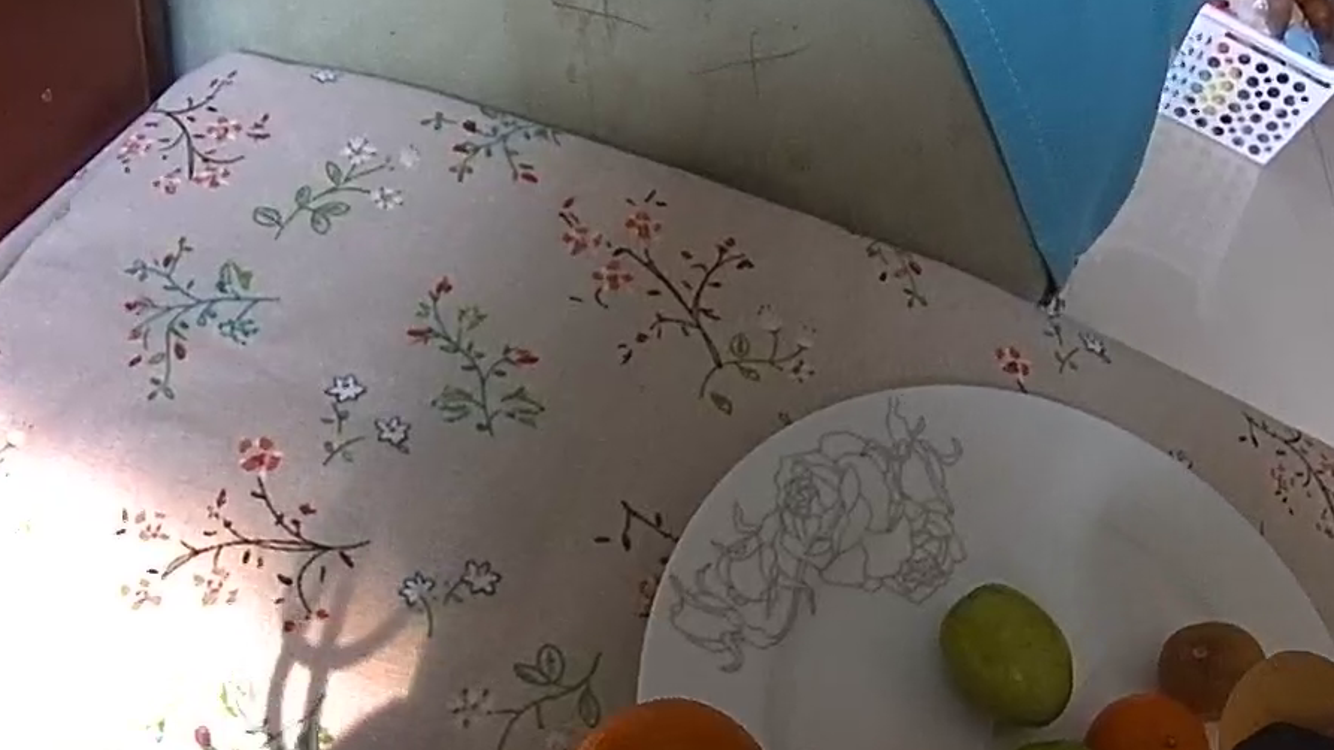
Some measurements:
Query: 2.2cm wide hole, the green fruit at <1004, 650> pass or not
Result: No
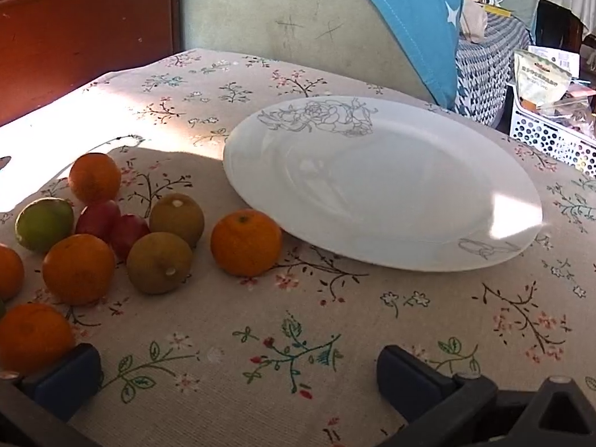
Query: 7.2cm wide hole, the orange at <245, 243> pass or not
Result: Yes
